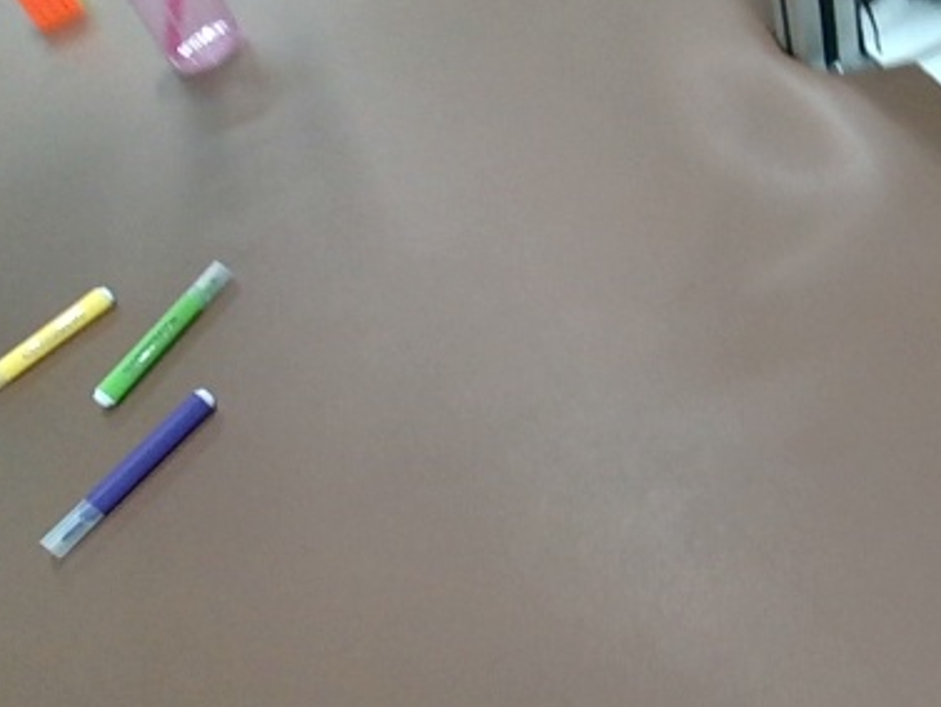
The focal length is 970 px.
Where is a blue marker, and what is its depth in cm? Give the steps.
Pixel: (195, 410)
Edges: (49, 551), (212, 393)
Span in the image = √((212 − 49)² + (551 − 393)²) = 227 px
Physical span ≈ 13.3 cm
Depth = focal length × physical span ÷ span in the image = 970 × 13.3 ÷ 227 = 56.8 cm
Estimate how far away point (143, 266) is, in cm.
74.6
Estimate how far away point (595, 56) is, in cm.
73.7
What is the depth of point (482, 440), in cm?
52.3
